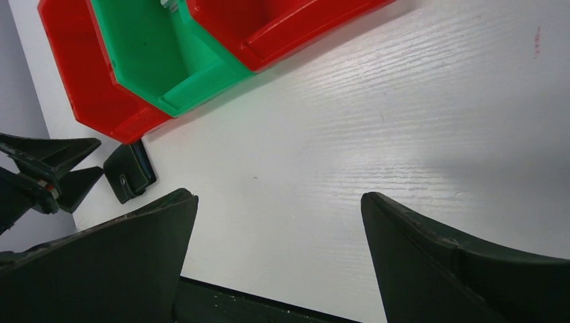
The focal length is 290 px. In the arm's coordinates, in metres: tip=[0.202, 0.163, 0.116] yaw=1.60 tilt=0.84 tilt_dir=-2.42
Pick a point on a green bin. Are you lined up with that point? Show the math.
Green bin: at (175, 66)
Spot straight below the gripper: (357, 154)
Error right in the image: about -0.203 m
Error up in the image: about 0.071 m
Image right, in the arm's axes = (cos(yaw), sin(yaw)) = (cos(1.60), sin(1.60)) = (-0.029, 1.000)
Image up, in the arm's axes = (-sin(yaw), cos(yaw)) = (-1.000, -0.029)
Move = error right * image right + error up * image up = -0.203 * (-0.029, 1.000) + 0.071 * (-1.000, -0.029) = (-0.065, -0.205) m
New position = tip + move = (0.202, 0.163) + (-0.065, -0.205) = (0.137, -0.042) m
Distance to move = sqrt((-0.065)^2 + (-0.205)^2) = 0.215 m
Lined up (within 0.02 m)? 0.215 >= 0.02, so no
